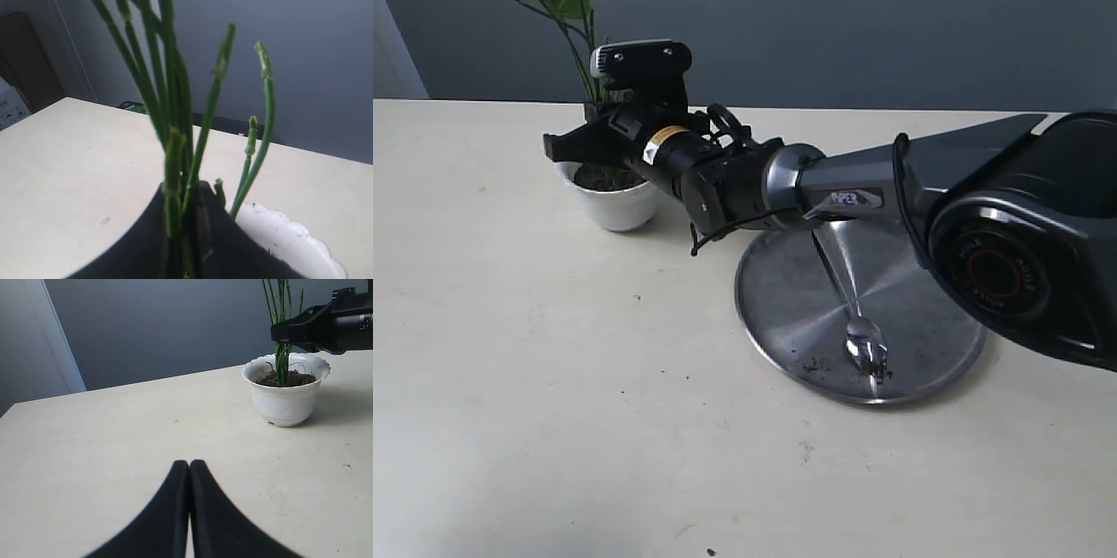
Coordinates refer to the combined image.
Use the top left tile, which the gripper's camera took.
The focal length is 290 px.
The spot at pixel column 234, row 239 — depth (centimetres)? 7.6 cm
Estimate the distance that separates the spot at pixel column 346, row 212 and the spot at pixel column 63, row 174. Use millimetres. 454 mm
